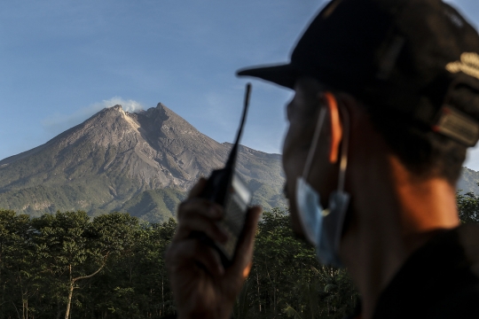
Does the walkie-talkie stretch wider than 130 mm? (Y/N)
N.
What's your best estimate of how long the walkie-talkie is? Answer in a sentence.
That's around 209 mm.
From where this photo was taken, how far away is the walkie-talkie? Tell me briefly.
Estimated at 767 mm.
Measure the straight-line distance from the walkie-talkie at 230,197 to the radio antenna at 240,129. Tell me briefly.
Approximately 123 mm.
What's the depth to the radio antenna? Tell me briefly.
861 mm.
